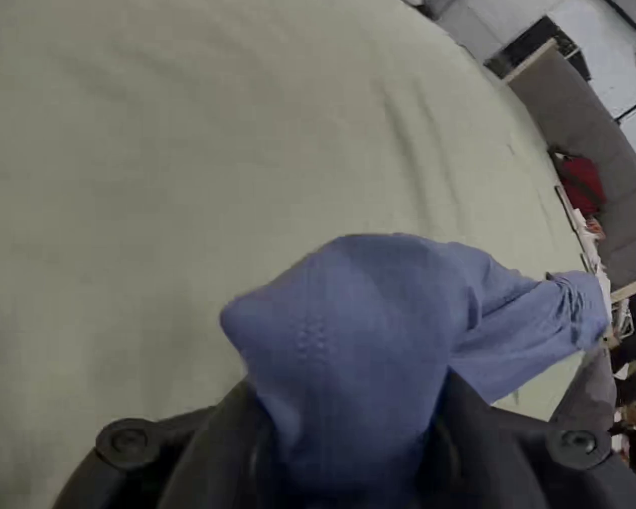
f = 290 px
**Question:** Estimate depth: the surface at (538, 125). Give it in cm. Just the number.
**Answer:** 93.0

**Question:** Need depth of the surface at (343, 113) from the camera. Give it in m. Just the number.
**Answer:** 0.228

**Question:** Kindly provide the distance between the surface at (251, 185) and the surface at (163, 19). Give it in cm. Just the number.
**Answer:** 17.8

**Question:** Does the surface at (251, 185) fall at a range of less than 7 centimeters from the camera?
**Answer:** no

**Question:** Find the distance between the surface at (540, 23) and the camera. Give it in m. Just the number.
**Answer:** 2.346

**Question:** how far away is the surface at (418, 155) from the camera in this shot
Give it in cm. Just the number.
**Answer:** 26.6

